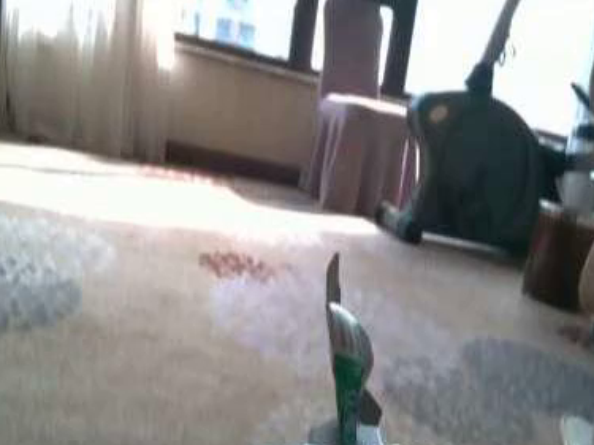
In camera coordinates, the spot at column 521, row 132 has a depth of 241 cm.
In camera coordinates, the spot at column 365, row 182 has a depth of 257 cm.
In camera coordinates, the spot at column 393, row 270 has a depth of 171 cm.
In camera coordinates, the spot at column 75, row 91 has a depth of 267 cm.
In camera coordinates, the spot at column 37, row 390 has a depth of 69 cm.
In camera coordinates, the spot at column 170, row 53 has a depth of 281 cm.
